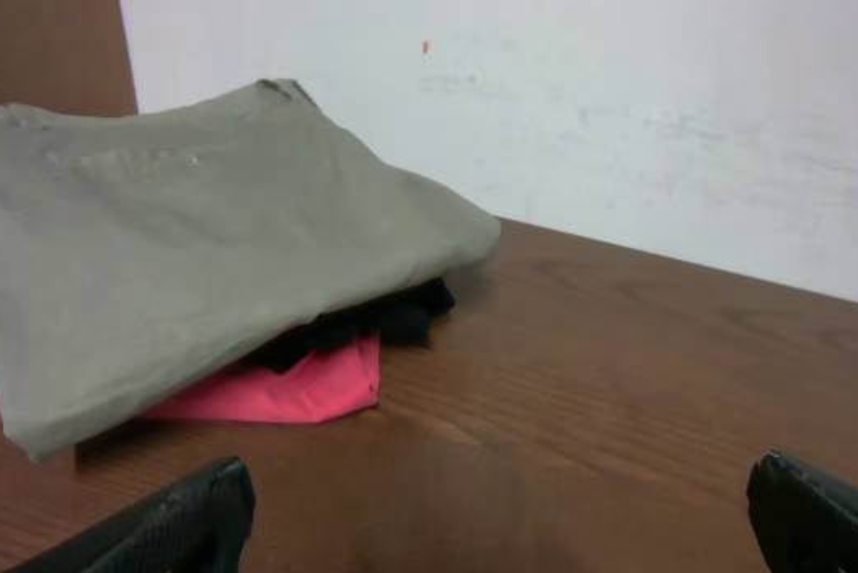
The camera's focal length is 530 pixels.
Q: I need to center on the shorts at <190, 245>. Shift left or right?
A: Left for the shorts at <190, 245>.
Q: how far ahead of the gripper tips is the shorts at <190, 245> along its axis
Answer in centimetres.
A: Estimated 20 centimetres.
